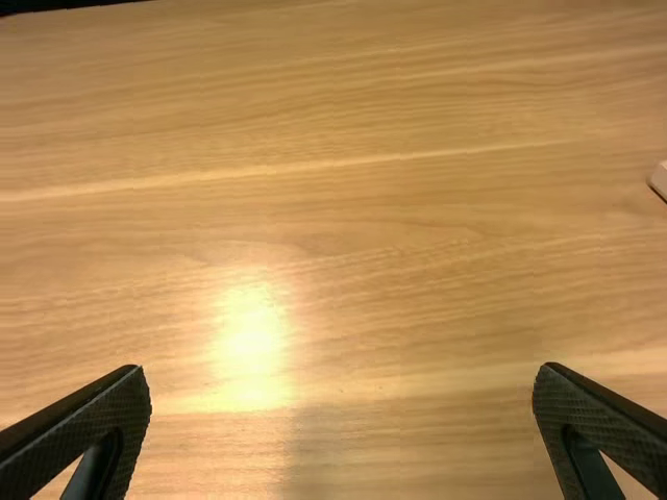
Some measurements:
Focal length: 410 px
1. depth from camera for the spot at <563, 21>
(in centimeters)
40.1 cm.
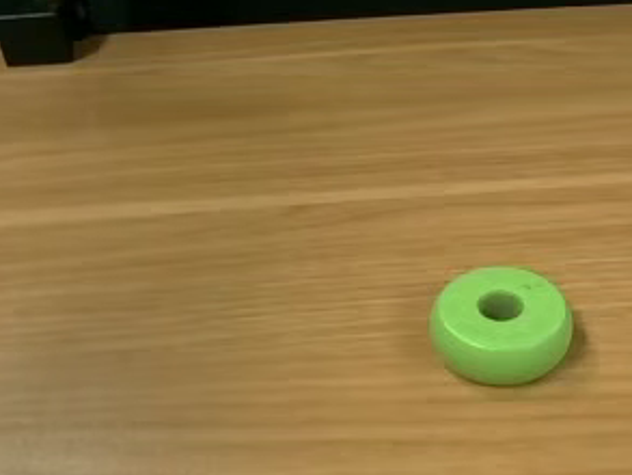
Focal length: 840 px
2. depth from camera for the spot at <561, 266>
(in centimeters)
35.6 cm.
